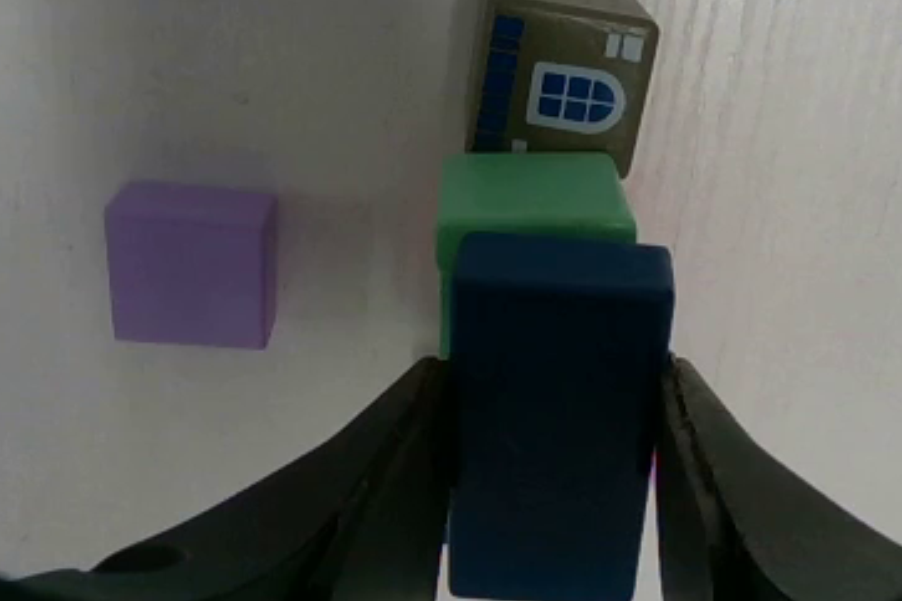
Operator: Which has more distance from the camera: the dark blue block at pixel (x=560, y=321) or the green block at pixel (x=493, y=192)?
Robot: The green block is the more distant one.
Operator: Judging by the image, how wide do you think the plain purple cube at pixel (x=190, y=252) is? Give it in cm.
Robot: roughly 3.1 cm
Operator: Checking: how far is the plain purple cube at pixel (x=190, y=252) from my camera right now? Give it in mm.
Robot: I'd say 188 mm.
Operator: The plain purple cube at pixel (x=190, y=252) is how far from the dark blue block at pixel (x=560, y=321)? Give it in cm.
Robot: That's roughly 9.2 cm.
